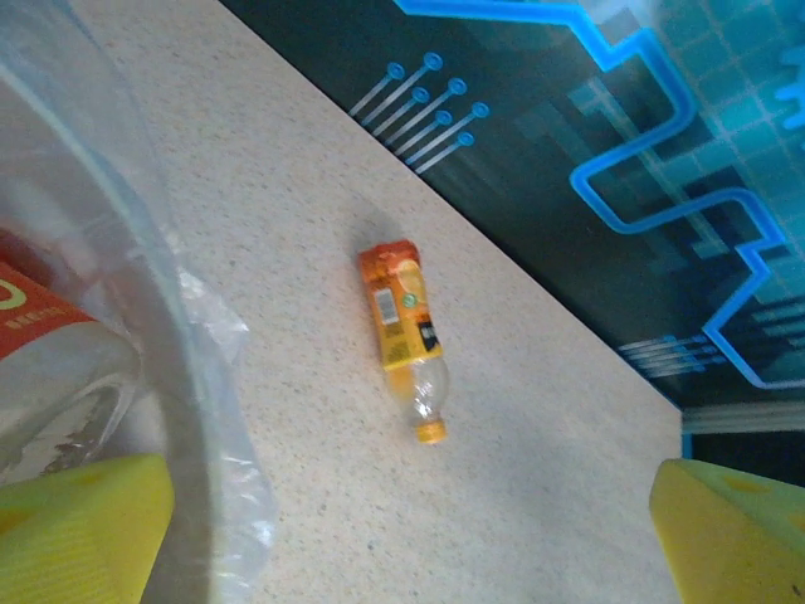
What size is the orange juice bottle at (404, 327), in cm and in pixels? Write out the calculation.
Real size ≈ 20.0 cm
Edges: (384, 245), (433, 441)
Apparent size = √((433 - 384)² + (441 - 245)²) = 202 px
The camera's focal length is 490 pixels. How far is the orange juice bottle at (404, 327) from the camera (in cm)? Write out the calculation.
Distance = focal length · real size / apparent size = 490 · 20.0 / 202 = 48.5 cm
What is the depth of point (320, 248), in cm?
50.3
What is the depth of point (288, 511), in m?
0.415
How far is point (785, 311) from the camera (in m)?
0.674
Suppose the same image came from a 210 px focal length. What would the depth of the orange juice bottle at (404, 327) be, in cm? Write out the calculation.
Distance = focal length · real size / apparent size = 210 · 20.0 / 202 = 20.8 cm
